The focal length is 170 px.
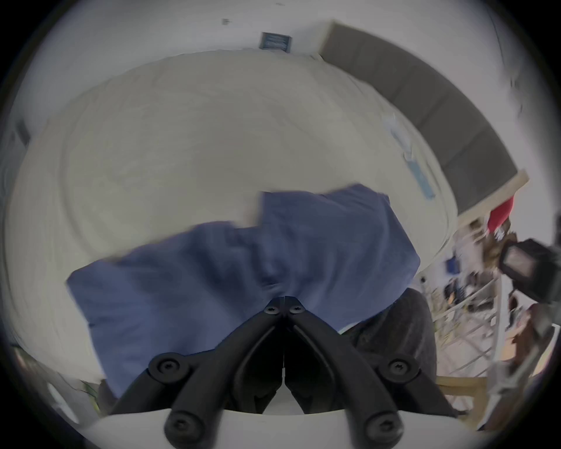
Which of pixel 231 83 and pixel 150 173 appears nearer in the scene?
pixel 150 173

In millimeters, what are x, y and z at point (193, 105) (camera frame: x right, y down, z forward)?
(-158, -216, 222)

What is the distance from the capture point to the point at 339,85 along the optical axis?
478 mm

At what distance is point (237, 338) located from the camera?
61mm

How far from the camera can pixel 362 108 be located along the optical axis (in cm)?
43.0

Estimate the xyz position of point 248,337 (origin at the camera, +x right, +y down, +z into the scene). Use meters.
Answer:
(-0.014, 0.050, 0.062)

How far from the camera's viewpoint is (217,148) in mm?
205

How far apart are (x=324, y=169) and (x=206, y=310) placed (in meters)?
0.252

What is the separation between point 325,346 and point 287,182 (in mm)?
197

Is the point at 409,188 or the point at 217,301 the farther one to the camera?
the point at 409,188

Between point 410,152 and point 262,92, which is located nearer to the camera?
point 262,92

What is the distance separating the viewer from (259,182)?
0.676ft

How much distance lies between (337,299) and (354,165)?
24.8 cm

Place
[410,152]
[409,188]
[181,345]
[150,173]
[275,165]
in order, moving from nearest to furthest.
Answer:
[181,345] < [150,173] < [275,165] < [409,188] < [410,152]

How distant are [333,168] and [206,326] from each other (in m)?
0.284

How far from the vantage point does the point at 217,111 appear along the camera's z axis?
0.232 meters

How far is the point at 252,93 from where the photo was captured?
11.11 inches

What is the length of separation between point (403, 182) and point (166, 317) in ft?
1.732

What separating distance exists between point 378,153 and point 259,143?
0.310 meters

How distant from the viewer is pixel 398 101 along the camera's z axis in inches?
16.41

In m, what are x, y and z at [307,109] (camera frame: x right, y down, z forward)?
(0.061, -0.263, 0.316)

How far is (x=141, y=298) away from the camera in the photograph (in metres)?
0.118

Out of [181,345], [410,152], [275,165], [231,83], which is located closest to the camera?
[181,345]
